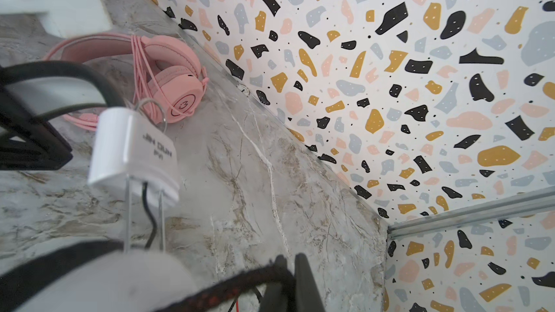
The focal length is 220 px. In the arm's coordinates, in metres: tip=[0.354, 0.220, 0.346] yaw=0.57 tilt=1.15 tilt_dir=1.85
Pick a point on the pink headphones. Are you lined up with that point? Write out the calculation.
Pink headphones: at (168, 67)
Spot straight below the gripper: (166, 292)
Error right in the picture ≈ -0.099 m
Error up in the picture ≈ 0.311 m
Picture right, in the arm's axes = (cos(yaw), sin(yaw)) = (cos(0.57), sin(0.57)) = (0.842, 0.540)
Picture up, in the arm's axes = (-sin(yaw), cos(yaw)) = (-0.540, 0.842)
Move = error right · picture right + error up · picture up = -0.099 · (0.842, 0.540) + 0.311 · (-0.540, 0.842) = (-0.251, 0.208) m
New position = tip + move = (0.354, 0.220) + (-0.251, 0.208) = (0.103, 0.428) m
Distance to move = √((-0.251)² + 0.208²) = 0.326 m
Lined up (within 0.02 m)? 0.326 ≥ 0.02, so no
